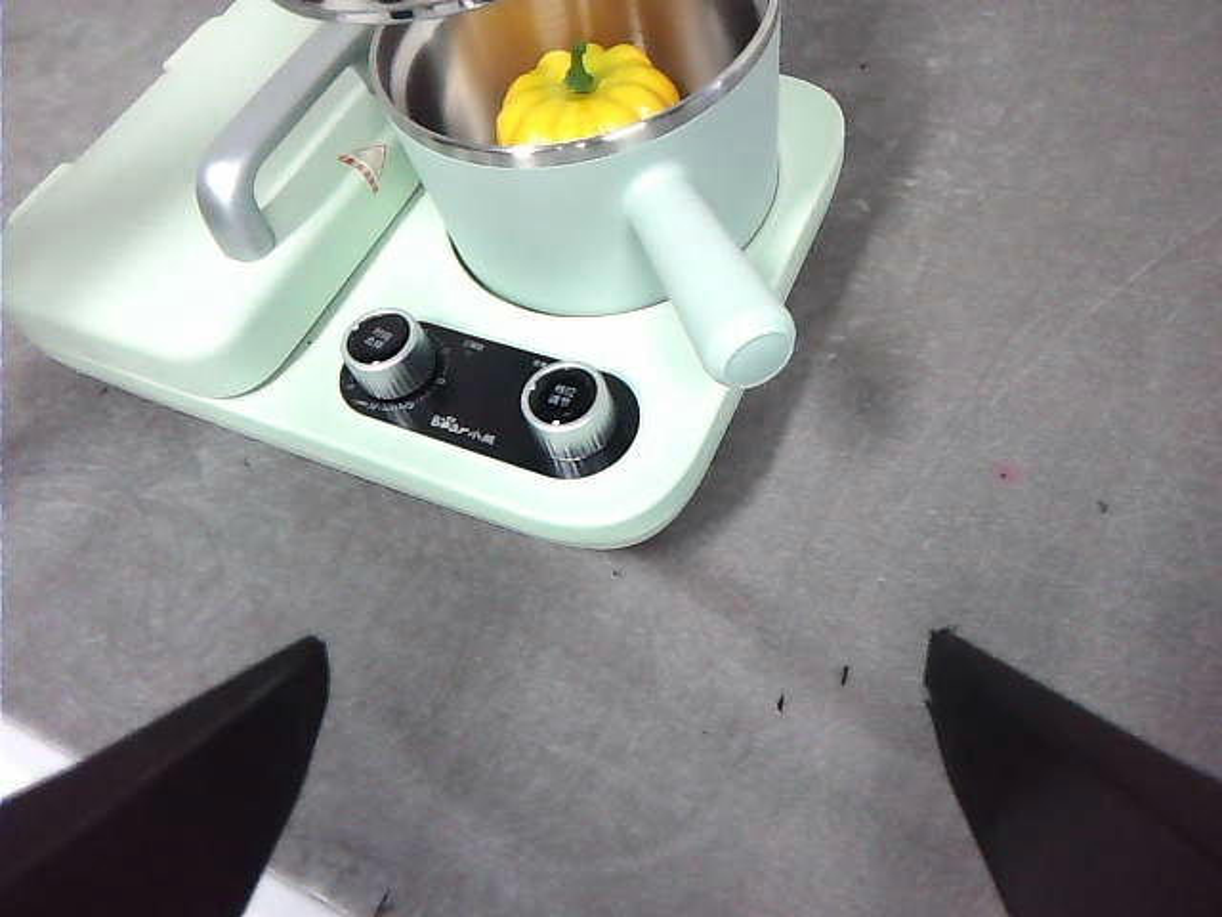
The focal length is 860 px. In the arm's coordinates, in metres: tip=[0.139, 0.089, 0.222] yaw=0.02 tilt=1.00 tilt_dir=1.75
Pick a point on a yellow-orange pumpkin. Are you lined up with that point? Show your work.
Yellow-orange pumpkin: at (573, 92)
Spot straight below the gripper: (768, 892)
Offset right in the image ≈ -0.044 m
Offset up in the image ≈ 0.286 m
Image right, in the arm's axes = (cos(yaw), sin(yaw)) = (cos(0.02), sin(0.02)) = (1.000, 0.020)
Image up, in the arm's axes = (-sin(yaw), cos(yaw)) = (-0.020, 1.000)
Move = offset right × image right + offset up × image up = -0.044 × (1.000, 0.020) + 0.286 × (-0.020, 1.000) = (-0.050, 0.285) m
Target = tip + move = (0.139, 0.089) + (-0.050, 0.285) = (0.089, 0.374) m
Length of the move = √((-0.050)² + 0.285²) = 0.289 m
Lined up (within 0.02 m)? 0.289 ≥ 0.02, so no
